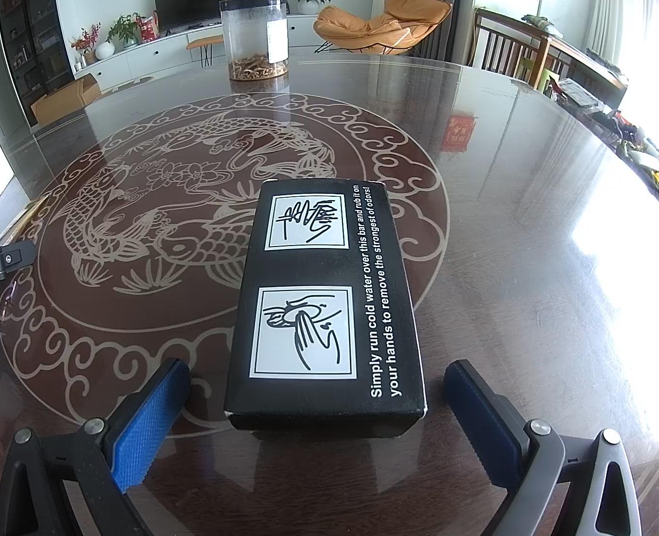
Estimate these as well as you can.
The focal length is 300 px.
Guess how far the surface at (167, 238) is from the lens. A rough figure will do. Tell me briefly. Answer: The depth at the surface at (167, 238) is 150 mm.
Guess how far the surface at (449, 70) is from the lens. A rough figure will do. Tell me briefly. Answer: The depth at the surface at (449, 70) is 408 mm.
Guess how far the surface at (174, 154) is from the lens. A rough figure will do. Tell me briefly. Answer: The depth at the surface at (174, 154) is 205 mm.
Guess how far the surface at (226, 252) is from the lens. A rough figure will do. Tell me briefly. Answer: The depth at the surface at (226, 252) is 146 mm.
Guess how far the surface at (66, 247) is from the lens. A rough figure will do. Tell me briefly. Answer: The depth at the surface at (66, 247) is 145 mm.
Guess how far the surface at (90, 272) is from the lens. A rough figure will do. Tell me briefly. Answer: The depth at the surface at (90, 272) is 134 mm.
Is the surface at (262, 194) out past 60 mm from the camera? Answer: yes
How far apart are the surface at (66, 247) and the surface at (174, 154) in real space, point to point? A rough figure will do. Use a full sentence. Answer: The direct distance between the surface at (66, 247) and the surface at (174, 154) works out to 112 mm.
